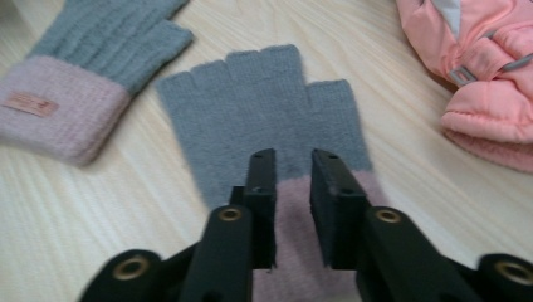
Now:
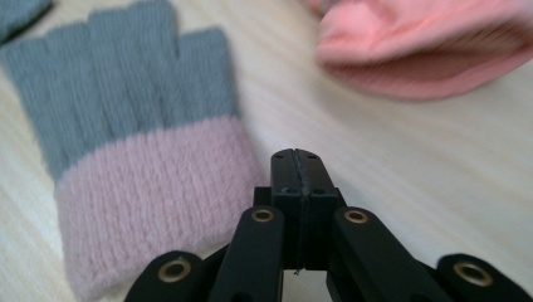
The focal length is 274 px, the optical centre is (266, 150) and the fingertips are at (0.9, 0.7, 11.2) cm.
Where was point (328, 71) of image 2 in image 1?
[450, 134]
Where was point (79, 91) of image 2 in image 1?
[231, 129]
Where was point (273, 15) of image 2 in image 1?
[392, 71]
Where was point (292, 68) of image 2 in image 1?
[410, 126]
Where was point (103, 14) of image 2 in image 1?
[240, 55]
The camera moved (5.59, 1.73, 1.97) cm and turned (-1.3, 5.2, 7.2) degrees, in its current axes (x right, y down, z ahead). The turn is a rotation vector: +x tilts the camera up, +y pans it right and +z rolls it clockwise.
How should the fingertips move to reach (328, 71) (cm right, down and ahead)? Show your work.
Match in image 1: (450, 134)
Lens distortion: small
Corrected for the turn = (450, 134) rotated by (1.3, -5.2, -7.2) degrees = (413, 109)
Parallax in x = 413 − 328 = 85 px
Pixels from centre = 413 − 266 = 147 px
Depth = (focal length × move right − pixels from centre × move ahead) ÷ parallax = (274 × 5.59 − 147 × 1.97) ÷ 85 = (1531.66 − 289.59) ÷ 85 = 1242.07 ÷ 85 = 14.6 cm
Right of the camera = (x − centre x) × depth ÷ focal length = (328 − 266) × 14.6 ÷ 274 = 3.3 cm
Down from the camera = (y − centre y) × depth ÷ focal length = (71 − 150) × 14.6 ÷ 274 = -4.2 cm
Offset = (right, down, depth) − fingertips = (3.3, -4.2, 14.6) − (0.9, 0.7, 11.2) = (2.4, -4.9, 3.4) cm
Would closing now pinch that exact spot? no
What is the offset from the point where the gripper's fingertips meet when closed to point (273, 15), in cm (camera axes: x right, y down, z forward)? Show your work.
Match in image 1: (392, 71)
Lens distortion: small
Corrected for the turn = (392, 71) rotated by (1.3, -5.2, -7.2) degrees = (353, 54)
Parallax in x = 353 − 273 = 80 px
Pixels from centre = 353 − 266 = 87 px
Depth = (focal length × move right − pixels from centre × move ahead) ÷ parallax = (274 × 5.59 − 87 × 1.97) ÷ 80 = (1531.66 − 171.39) ÷ 80 = 1360.27 ÷ 80 = 17.0 cm
Right of the camera = (x − centre x) × depth ÷ focal length = (273 − 266) × 17.0 ÷ 274 = 0.4 cm
Down from the camera = (y − centre y) × depth ÷ focal length = (15 − 150) × 17.0 ÷ 274 = -8.4 cm
Offset = (right, down, depth) − fingertips = (0.4, -8.4, 17.0) − (0.9, 0.7, 11.2) = (-0.5, -9.1, 5.8) cm
Would closing now pinch that exact spot? no
